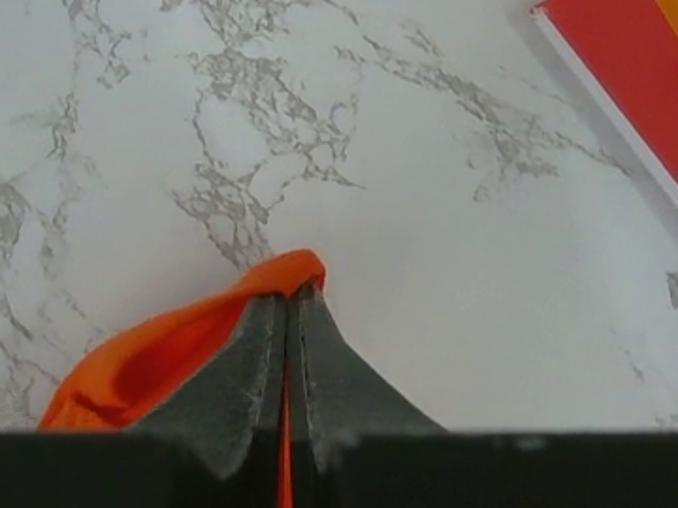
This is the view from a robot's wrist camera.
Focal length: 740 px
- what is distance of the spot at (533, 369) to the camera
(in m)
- Approx. 0.262 m.
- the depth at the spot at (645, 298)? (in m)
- Approx. 0.269 m.
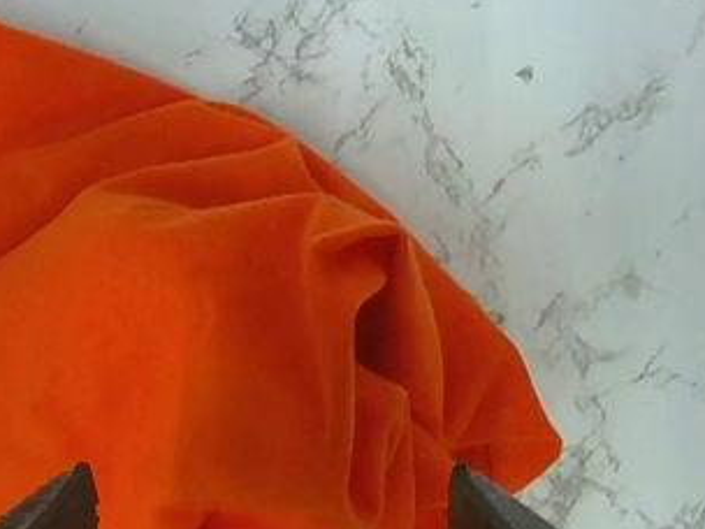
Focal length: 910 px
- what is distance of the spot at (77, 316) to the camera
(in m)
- Approx. 0.230 m.
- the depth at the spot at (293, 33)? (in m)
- Approx. 0.303 m.
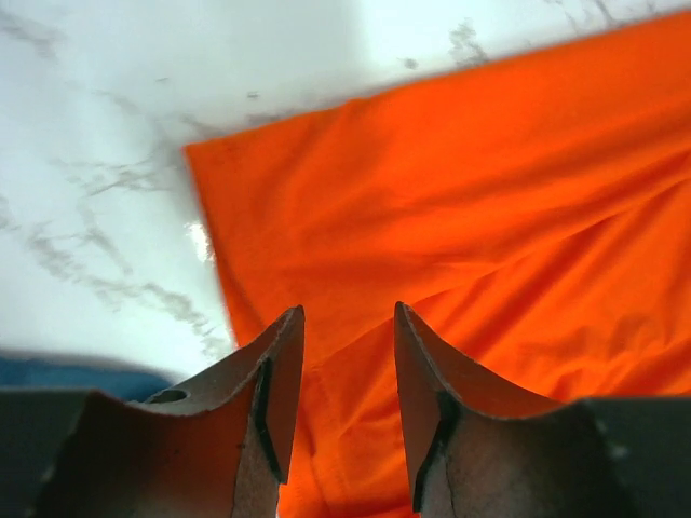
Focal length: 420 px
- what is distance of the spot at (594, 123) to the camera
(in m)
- Approx. 0.234 m.
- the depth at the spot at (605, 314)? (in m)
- Approx. 0.274 m.
